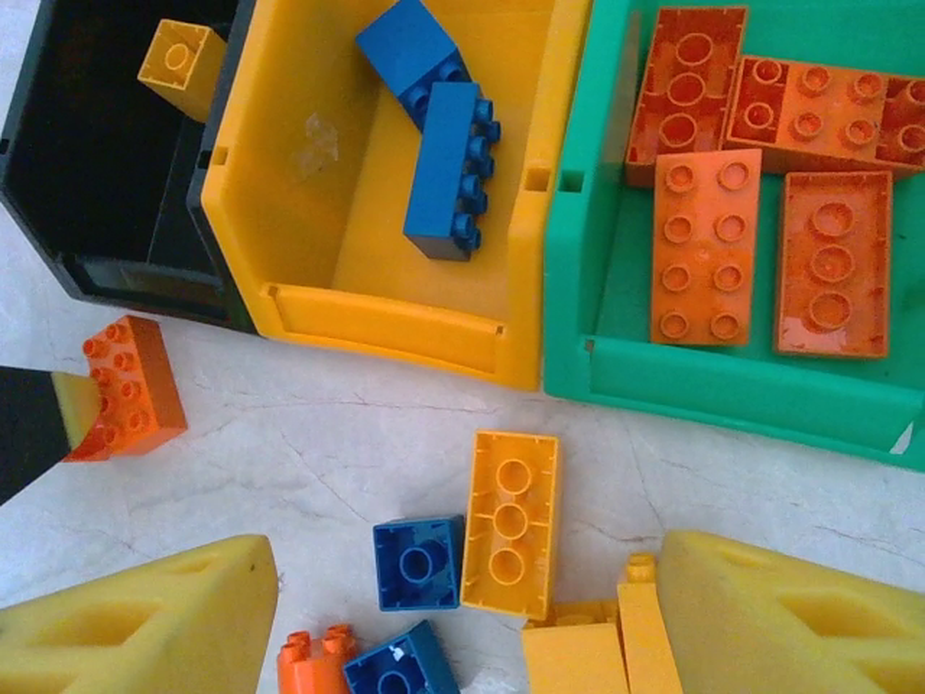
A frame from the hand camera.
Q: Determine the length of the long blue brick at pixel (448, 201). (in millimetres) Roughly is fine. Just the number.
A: 69
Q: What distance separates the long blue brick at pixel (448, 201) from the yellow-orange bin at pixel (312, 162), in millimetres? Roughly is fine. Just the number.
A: 62
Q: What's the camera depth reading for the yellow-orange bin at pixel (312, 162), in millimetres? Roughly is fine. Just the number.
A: 234
